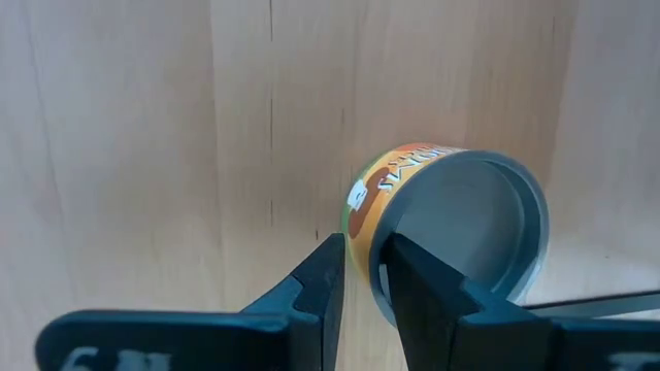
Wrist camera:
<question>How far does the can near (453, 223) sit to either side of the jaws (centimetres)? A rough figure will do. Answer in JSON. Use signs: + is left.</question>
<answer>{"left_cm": -3}</answer>
